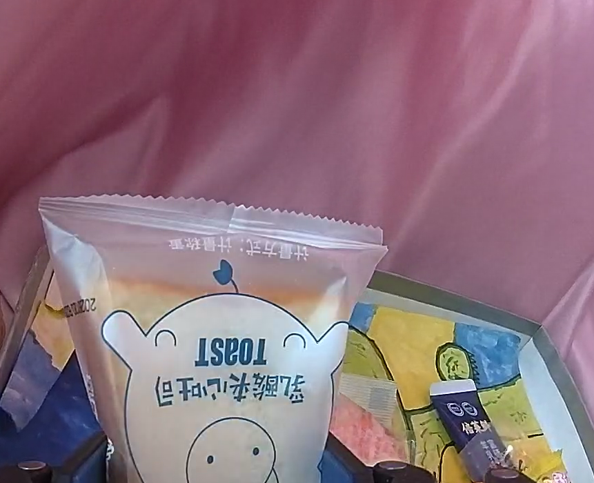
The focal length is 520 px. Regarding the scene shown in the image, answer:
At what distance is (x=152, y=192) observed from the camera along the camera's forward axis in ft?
1.055

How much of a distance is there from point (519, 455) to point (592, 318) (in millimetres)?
162

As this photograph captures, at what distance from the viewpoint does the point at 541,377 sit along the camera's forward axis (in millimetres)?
348

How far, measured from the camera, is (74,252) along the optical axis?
114 millimetres

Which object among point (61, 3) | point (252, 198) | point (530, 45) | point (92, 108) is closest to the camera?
point (61, 3)

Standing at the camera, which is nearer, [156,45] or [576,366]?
[156,45]

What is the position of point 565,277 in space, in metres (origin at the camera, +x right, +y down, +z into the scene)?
(0.208, 0.019, 0.359)

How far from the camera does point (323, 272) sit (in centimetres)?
13.8

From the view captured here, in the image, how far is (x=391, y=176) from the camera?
34.5cm

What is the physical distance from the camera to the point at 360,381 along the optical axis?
0.843ft

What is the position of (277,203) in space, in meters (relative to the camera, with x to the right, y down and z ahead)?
(-0.012, -0.025, 0.343)

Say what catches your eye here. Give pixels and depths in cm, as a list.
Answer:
- toast packet (221, 368): 12.1 cm

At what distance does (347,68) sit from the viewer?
1.113ft

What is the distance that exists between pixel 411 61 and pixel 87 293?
290 millimetres

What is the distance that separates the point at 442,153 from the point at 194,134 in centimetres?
16.2

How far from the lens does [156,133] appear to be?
1.101ft

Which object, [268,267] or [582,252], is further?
[582,252]

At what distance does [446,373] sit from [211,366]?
24.0 centimetres
